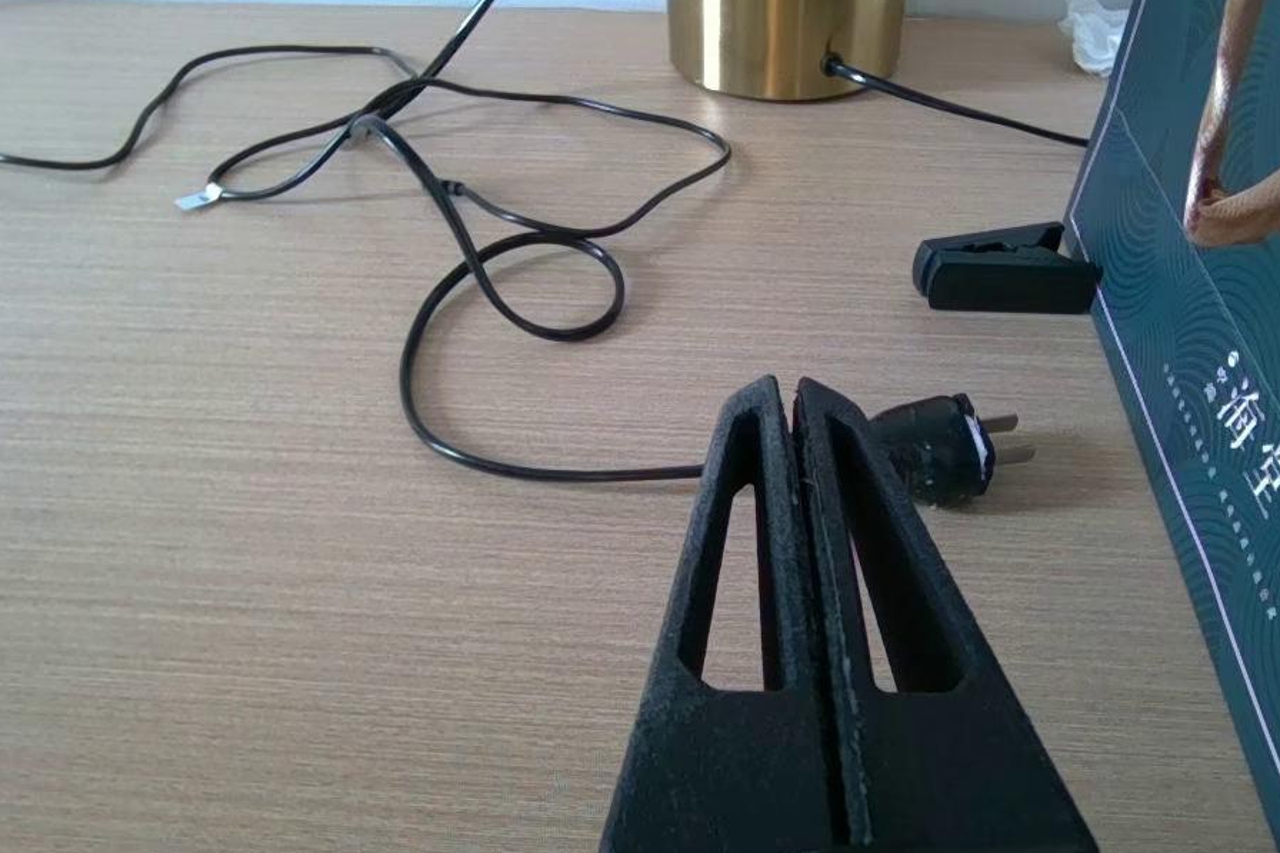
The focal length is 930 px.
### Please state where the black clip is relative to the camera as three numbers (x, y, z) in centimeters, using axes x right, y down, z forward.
10.6, -6.0, 33.6

